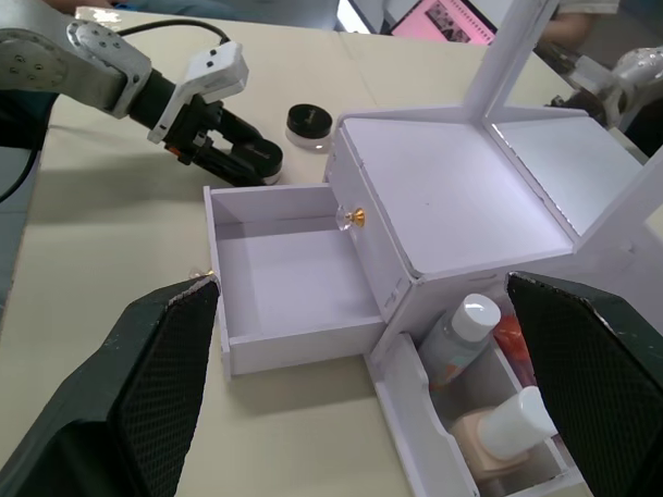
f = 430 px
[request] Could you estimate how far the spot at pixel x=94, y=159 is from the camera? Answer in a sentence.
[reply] The distance between the lens and the spot at pixel x=94, y=159 is 42 cm.
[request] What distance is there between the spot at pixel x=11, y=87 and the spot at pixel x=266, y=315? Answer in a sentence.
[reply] Going straight from the spot at pixel x=11, y=87 to the spot at pixel x=266, y=315 covers 27 cm.
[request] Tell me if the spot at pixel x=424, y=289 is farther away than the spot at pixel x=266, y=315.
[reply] no
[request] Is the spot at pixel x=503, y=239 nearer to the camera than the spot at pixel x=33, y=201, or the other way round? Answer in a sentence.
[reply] Looking at the spot at pixel x=33, y=201 and the spot at pixel x=503, y=239, the camera sits closer to the spot at pixel x=503, y=239.
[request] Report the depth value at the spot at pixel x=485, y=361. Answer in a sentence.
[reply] From the viewpoint of this photo, the spot at pixel x=485, y=361 is 29 cm away.
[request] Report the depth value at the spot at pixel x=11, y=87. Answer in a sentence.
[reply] The spot at pixel x=11, y=87 appears at a camera distance of 33 cm.
